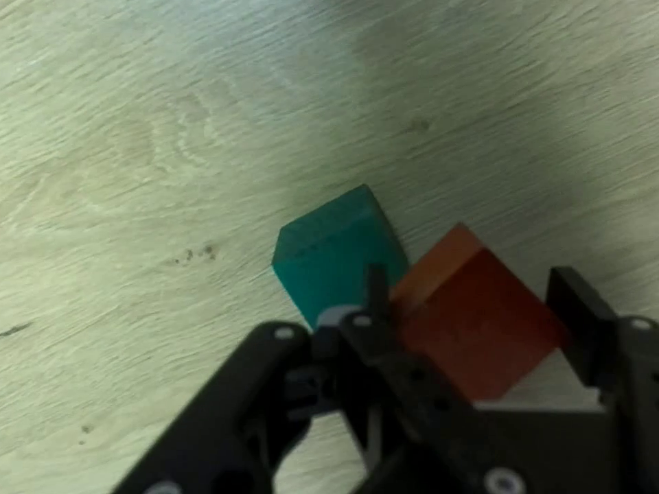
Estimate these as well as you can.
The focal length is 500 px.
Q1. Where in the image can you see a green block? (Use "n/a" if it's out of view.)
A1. (336, 263)

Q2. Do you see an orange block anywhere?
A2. Yes.

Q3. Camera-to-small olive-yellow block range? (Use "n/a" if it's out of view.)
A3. n/a

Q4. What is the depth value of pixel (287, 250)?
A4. The camera is 0.225m from pixel (287, 250).

